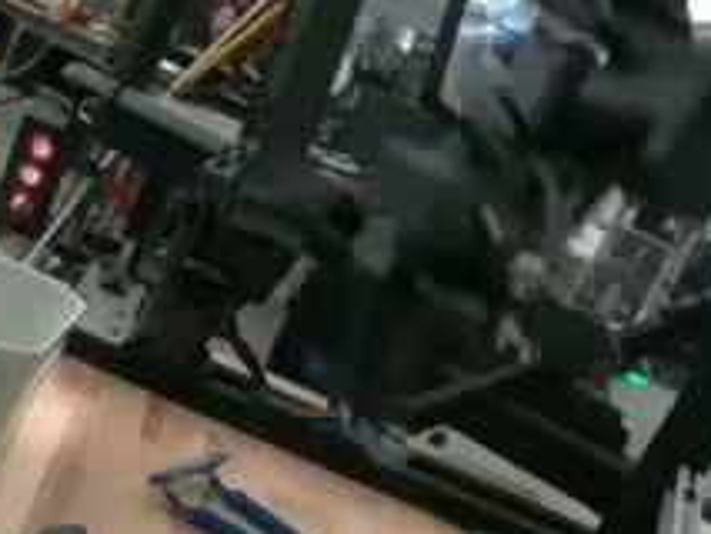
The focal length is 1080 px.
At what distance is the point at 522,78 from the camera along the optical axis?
50.0cm

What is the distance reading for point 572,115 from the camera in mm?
491

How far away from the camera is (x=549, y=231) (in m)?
0.50

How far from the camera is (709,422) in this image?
82.5 centimetres

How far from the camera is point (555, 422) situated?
34.11 inches

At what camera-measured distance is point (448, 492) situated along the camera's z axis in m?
0.81

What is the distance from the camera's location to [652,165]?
19.28 inches

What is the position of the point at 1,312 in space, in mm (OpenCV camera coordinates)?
(-211, 26, 621)

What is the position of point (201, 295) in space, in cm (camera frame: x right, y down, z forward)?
(-11.2, 2.1, 77.4)

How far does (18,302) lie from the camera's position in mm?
620

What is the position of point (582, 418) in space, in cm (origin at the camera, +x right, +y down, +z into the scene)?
(17.1, 11.9, 86.6)

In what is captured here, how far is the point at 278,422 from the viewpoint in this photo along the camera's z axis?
78.7 centimetres
